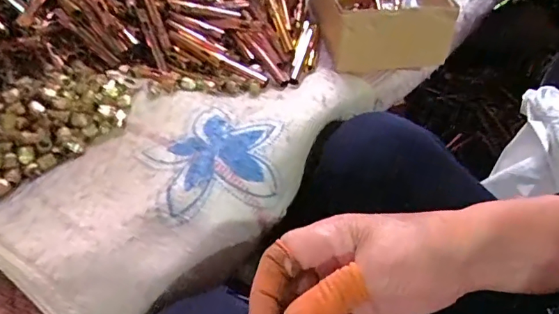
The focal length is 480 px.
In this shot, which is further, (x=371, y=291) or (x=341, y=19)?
(x=341, y=19)

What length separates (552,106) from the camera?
449 mm

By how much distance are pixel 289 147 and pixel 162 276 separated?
14.9cm

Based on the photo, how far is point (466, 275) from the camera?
264mm

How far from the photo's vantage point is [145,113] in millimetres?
463

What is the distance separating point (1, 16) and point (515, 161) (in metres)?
0.557

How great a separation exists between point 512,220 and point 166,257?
0.237 m

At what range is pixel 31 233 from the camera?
0.365 metres

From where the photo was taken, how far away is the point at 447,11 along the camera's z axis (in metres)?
0.473

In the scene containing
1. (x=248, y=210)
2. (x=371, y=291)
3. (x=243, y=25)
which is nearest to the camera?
(x=371, y=291)

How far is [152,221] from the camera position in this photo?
365mm

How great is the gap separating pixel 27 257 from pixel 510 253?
0.310 m

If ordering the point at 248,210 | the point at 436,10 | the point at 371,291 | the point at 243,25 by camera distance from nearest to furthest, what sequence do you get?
the point at 371,291 < the point at 248,210 < the point at 436,10 < the point at 243,25

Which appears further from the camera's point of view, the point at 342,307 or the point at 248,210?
the point at 248,210

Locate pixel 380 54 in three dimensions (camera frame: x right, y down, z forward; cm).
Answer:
(11.0, -11.1, 50.6)

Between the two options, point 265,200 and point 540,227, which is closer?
point 540,227

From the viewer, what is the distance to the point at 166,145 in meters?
0.427

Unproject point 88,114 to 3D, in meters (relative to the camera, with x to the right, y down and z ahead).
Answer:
(-0.170, -0.038, 0.447)

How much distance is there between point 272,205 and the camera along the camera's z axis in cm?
41.0

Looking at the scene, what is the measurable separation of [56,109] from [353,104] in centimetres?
27.5

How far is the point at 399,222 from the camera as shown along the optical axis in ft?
0.867

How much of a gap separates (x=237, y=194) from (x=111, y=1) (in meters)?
0.264

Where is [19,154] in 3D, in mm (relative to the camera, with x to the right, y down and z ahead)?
(-209, -3, 410)
